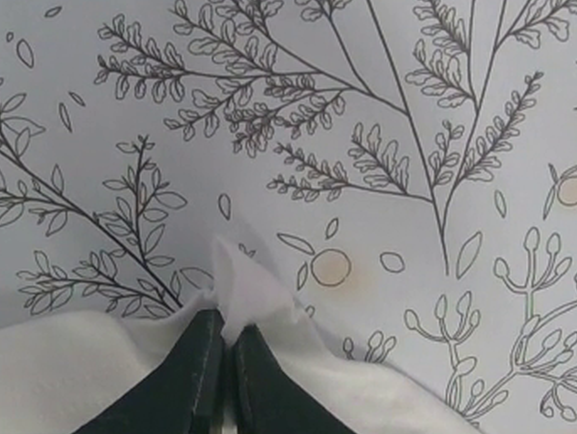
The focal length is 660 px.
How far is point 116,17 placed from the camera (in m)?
0.12

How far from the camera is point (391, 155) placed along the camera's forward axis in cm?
14.0

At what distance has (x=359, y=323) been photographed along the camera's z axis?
15.3 cm

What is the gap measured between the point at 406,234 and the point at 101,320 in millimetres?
71

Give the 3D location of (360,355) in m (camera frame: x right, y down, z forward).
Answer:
(0.017, 0.033, 0.157)

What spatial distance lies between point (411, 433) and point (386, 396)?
0.01 m

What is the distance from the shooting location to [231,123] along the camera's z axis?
13.4cm

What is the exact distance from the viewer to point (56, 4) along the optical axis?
123 millimetres

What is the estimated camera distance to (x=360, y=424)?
0.527 ft

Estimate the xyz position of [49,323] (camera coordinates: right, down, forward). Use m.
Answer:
(-0.054, 0.024, 0.145)

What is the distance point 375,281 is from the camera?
0.15 m

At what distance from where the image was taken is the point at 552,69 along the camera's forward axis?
0.14 meters

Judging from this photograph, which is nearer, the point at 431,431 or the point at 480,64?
the point at 480,64

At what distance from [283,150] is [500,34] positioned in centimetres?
4.8

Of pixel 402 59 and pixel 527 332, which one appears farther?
pixel 527 332

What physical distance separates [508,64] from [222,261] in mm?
71

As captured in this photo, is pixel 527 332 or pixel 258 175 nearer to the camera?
pixel 258 175

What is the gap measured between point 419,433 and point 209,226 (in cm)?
7.5

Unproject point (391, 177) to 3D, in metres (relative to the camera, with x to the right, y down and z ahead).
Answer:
(0.021, -0.008, 0.142)

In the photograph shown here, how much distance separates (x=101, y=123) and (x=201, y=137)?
0.02m

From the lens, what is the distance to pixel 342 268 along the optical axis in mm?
148
